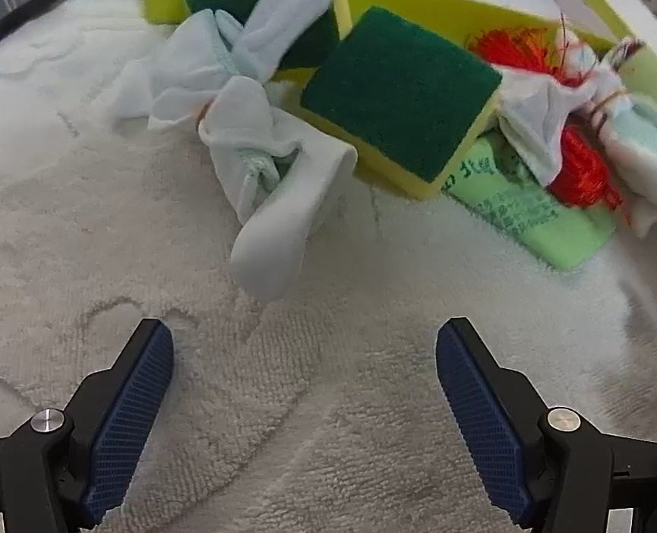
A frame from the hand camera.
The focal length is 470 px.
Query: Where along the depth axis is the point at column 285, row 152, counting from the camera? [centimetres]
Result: 13.2
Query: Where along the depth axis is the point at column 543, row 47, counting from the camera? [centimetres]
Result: 18.8
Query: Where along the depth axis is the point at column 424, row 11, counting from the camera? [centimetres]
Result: 18.9
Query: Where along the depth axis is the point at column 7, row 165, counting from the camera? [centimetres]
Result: 14.0
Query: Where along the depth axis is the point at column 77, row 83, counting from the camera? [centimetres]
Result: 16.6
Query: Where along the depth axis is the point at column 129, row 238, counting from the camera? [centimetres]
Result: 13.6
